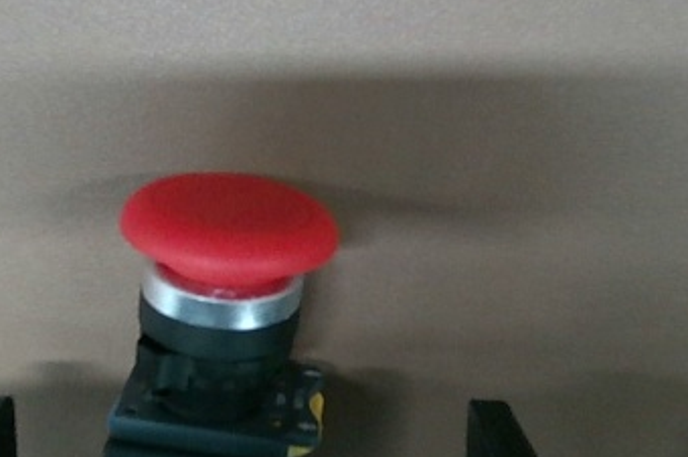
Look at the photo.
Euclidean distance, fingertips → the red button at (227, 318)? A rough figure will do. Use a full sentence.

Right now, the red button at (227, 318) is 0.04 meters from the gripper tips.

